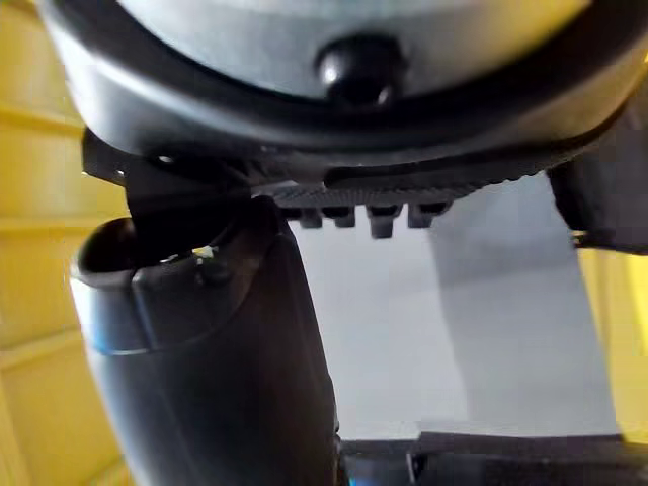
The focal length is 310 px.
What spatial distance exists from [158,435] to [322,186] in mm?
66

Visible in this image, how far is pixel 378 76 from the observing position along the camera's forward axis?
5.3 cm

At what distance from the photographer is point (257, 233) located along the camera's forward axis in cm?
7.1

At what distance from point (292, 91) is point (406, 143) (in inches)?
0.93

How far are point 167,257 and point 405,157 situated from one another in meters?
0.06

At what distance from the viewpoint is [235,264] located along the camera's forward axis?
0.06 metres

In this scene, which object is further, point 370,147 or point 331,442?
point 331,442

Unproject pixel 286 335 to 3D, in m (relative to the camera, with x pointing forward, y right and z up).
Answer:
(0.071, -0.010, -0.020)

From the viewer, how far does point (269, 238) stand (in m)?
0.07

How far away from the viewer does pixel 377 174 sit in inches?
2.93

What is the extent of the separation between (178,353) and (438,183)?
0.222 ft

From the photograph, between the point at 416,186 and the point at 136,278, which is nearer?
the point at 136,278

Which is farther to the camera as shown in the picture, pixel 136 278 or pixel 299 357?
pixel 299 357

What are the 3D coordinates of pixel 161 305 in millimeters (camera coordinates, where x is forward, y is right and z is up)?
(54, -30, -10)

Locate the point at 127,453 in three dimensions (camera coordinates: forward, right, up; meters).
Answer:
(0.068, -0.045, -0.046)

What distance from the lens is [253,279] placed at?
0.212 feet

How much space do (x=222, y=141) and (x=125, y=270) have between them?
0.03m

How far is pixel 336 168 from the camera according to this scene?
0.07 m

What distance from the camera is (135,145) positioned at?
0.07 metres

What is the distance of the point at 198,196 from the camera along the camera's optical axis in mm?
70
